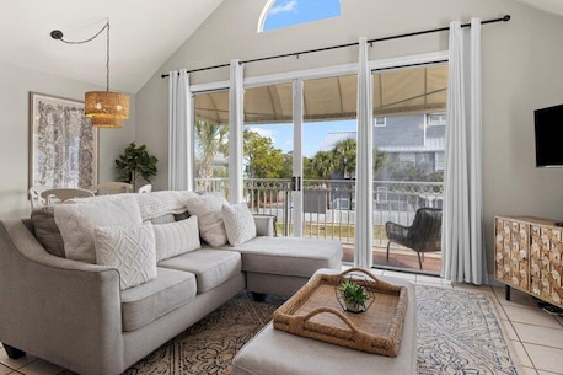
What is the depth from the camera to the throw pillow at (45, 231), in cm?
213.5
